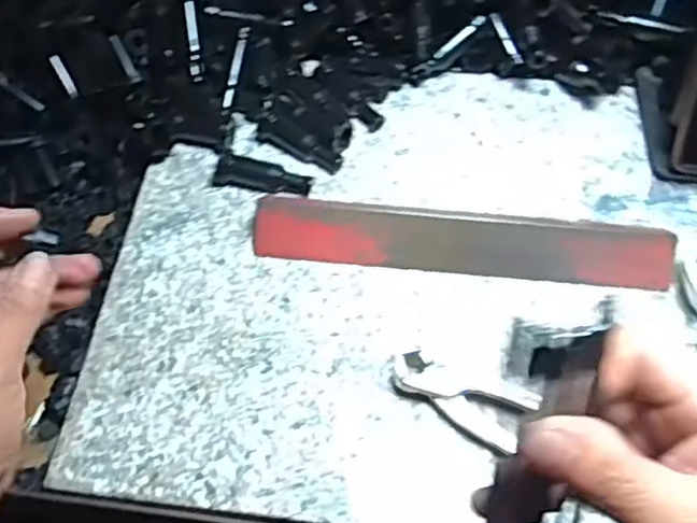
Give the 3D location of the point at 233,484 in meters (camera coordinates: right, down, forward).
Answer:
(-0.062, 0.120, 0.409)

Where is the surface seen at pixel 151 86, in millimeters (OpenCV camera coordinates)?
(-144, -127, 550)

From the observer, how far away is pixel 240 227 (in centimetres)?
50.6

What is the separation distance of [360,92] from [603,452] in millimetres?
385

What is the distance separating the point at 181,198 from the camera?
52.2 centimetres

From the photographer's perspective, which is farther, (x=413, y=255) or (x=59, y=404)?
(x=413, y=255)

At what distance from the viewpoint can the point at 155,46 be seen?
554mm

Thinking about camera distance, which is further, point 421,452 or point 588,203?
point 588,203

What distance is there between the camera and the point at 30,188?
20.82 inches

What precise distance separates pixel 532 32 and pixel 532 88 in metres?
0.043

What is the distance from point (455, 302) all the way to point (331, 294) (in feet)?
0.251

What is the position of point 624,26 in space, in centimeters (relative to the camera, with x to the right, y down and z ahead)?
(20.2, -17.3, 57.3)

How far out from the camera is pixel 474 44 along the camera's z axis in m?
0.586

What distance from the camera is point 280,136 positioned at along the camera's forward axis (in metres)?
0.541

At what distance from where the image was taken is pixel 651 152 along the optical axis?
550 millimetres

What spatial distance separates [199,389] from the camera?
0.440m

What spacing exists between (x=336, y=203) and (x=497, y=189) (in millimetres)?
116

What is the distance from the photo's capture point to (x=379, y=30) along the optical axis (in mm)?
578

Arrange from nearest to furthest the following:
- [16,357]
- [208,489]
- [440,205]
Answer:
[16,357]
[208,489]
[440,205]

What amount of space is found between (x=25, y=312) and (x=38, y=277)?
18 mm

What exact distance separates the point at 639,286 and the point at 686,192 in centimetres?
9.1

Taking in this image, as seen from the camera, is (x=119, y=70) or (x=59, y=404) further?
(x=119, y=70)

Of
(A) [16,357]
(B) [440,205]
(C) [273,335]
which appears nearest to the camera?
(A) [16,357]
